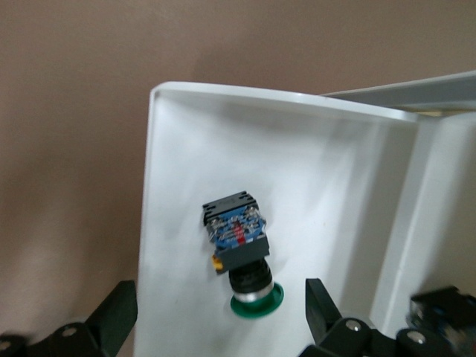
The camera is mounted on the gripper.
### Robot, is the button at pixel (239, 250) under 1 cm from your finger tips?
Nope

